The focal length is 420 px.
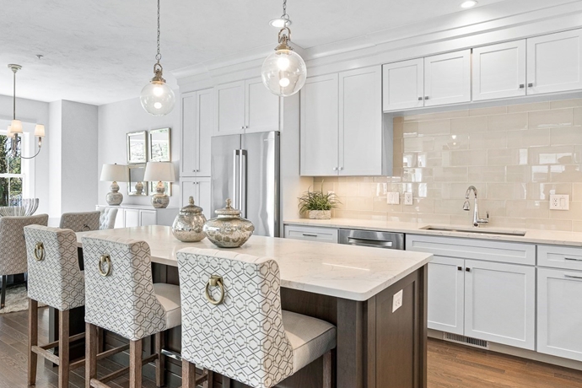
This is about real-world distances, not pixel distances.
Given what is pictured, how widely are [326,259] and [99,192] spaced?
6285 mm

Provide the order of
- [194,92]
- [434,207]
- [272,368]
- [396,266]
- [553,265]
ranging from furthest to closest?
[194,92]
[434,207]
[553,265]
[396,266]
[272,368]

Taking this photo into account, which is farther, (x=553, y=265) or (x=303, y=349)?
(x=553, y=265)

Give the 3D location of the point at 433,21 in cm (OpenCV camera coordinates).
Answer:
(118, -143, 355)

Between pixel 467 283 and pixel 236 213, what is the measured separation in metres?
2.08

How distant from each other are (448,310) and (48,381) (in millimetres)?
2962

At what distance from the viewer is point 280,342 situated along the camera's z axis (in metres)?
1.56

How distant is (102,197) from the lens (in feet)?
23.9

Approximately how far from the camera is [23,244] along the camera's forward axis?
4133 millimetres

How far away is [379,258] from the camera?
2.18 m

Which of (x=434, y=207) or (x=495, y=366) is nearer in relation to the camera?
(x=495, y=366)

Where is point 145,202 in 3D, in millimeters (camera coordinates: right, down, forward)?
(-2300, 124, 6472)

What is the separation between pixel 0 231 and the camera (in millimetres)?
3975

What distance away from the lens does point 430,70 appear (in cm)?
369

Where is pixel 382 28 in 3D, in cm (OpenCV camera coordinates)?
(79, -146, 373)

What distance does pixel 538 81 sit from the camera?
3.26 meters

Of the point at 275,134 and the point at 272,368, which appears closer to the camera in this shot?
the point at 272,368

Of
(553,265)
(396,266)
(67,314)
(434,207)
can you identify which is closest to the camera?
(396,266)

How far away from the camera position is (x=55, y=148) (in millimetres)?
6857

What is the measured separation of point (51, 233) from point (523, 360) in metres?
3.39

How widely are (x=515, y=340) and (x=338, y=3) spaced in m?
2.83

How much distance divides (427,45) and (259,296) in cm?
302

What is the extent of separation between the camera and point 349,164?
4179 millimetres
